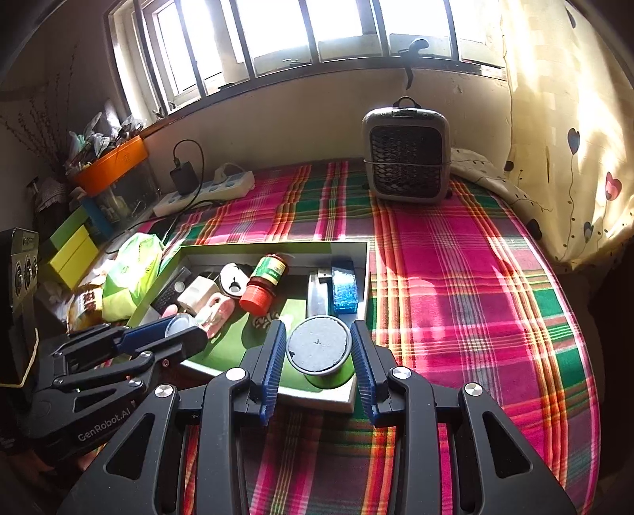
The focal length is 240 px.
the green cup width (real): 2.8 centimetres.
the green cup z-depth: 10.2 centimetres.
